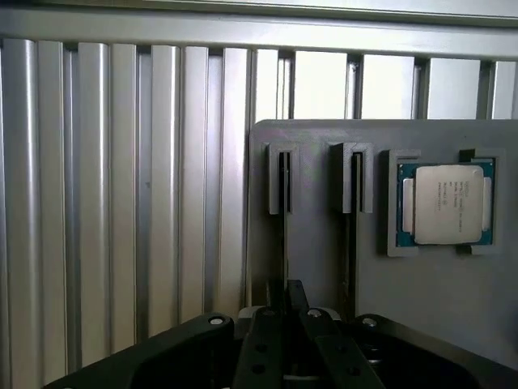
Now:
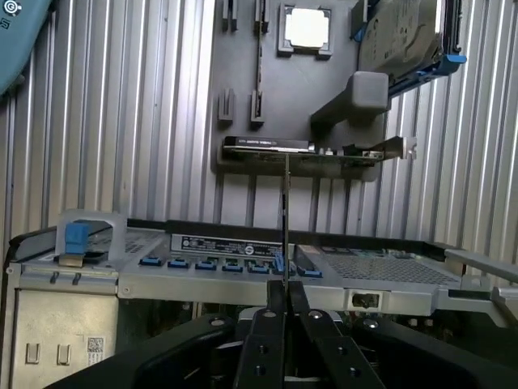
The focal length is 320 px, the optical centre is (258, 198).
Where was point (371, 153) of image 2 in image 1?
out of view
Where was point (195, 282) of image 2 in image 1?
out of view
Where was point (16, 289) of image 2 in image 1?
out of view
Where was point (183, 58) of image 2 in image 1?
[188, 270]
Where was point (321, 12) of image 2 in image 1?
[477, 168]
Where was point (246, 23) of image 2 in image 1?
[315, 195]
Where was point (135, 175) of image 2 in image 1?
out of view
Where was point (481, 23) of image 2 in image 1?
out of view
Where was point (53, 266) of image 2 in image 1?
out of view
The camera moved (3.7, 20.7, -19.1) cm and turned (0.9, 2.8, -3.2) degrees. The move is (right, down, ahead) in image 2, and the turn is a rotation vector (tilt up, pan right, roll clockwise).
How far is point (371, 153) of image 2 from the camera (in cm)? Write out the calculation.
In image 1: out of view, so can't triangulate
Depth ≈ 31.3 cm
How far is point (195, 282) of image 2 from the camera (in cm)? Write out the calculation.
In image 1: out of view, so can't triangulate
Depth ≈ 21.7 cm
